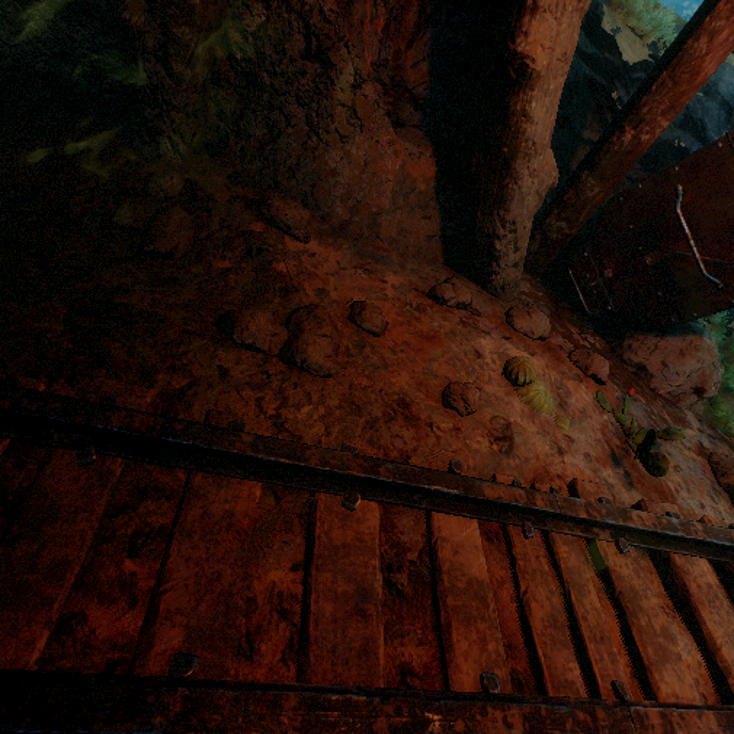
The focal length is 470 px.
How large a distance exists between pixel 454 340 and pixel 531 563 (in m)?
1.17

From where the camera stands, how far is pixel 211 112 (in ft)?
8.86

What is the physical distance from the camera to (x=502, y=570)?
1.67 meters

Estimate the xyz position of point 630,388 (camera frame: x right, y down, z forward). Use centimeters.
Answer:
(161, 14, 278)

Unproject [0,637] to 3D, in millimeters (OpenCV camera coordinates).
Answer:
(-813, 603, 1043)

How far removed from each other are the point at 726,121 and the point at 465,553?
5.77 metres

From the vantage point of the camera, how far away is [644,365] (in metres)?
3.32

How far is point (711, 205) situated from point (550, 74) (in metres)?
1.45

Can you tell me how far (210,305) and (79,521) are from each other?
1081 mm

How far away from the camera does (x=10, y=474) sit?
1.36 meters

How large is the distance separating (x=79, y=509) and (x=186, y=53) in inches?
80.7

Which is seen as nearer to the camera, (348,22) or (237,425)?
(237,425)

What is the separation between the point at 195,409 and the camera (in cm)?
167

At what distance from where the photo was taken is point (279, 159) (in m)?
2.67

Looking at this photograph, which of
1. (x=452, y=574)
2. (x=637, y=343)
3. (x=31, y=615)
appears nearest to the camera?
(x=31, y=615)

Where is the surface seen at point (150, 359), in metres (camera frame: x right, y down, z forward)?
(-0.79, -0.02, 1.72)

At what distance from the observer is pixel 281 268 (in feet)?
7.62

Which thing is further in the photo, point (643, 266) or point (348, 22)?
point (643, 266)

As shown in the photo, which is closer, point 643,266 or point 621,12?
point 643,266

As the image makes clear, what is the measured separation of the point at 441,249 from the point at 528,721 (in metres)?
2.56

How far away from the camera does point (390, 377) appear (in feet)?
7.05

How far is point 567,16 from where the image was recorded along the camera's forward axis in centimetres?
212

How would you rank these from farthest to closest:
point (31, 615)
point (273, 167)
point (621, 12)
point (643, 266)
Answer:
point (621, 12), point (643, 266), point (273, 167), point (31, 615)
